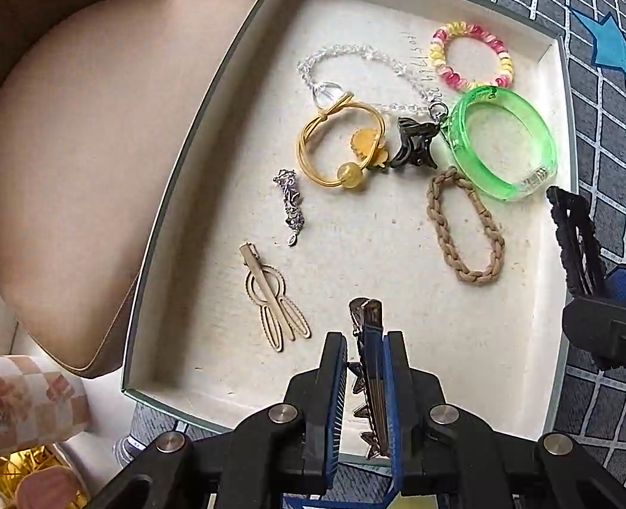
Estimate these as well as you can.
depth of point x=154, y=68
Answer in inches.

14.0 inches.

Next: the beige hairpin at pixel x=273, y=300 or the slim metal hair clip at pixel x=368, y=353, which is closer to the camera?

The slim metal hair clip.

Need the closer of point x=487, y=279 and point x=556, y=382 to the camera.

Point x=556, y=382.

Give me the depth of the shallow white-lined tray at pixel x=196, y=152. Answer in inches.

7.0 inches.

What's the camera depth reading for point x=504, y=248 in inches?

7.5 inches.

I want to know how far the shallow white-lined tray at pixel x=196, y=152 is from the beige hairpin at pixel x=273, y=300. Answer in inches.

3.4 inches.

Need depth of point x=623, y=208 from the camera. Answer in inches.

7.9 inches.

